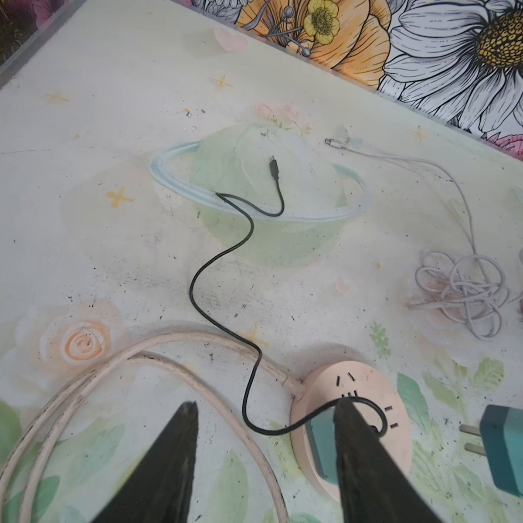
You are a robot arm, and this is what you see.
Input: Do I correct left or right to get aligned with the round pink power strip located at <346, 378>?
Output: right
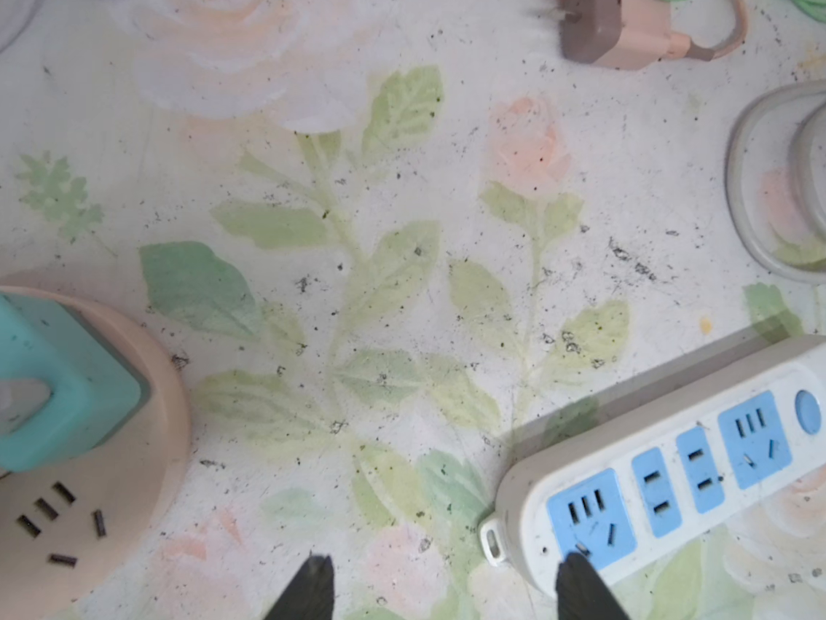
Input: Do I correct left or right to get aligned with the round pink power strip located at <15, 585>?
Output: left
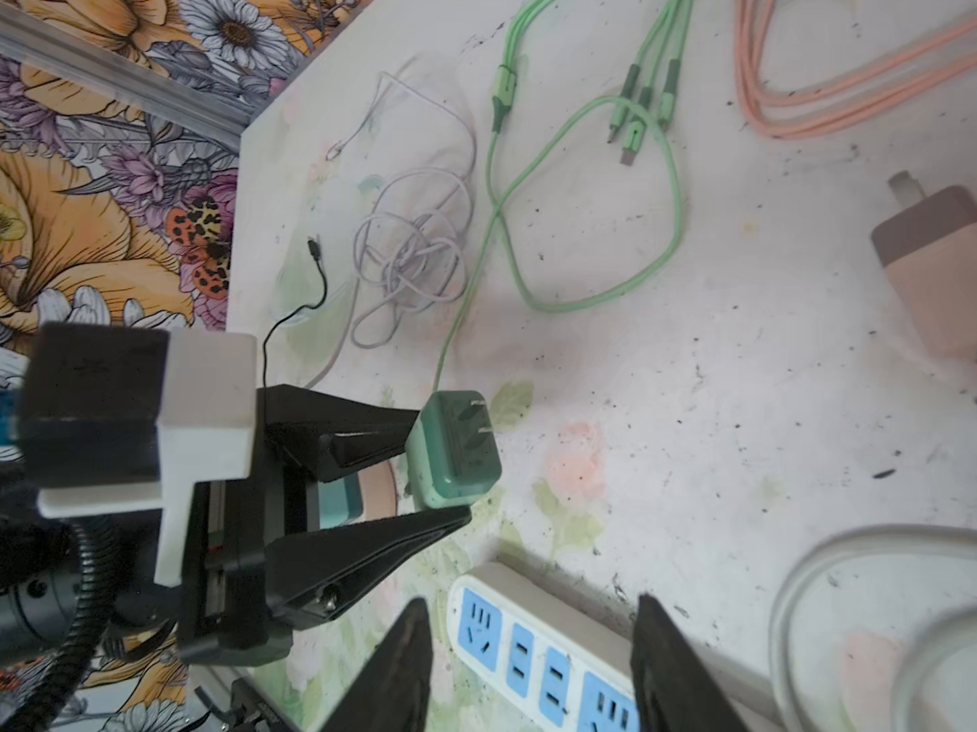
Input: Do I correct left or right to get aligned with the white power strip located at <554, 662>?
Output: right
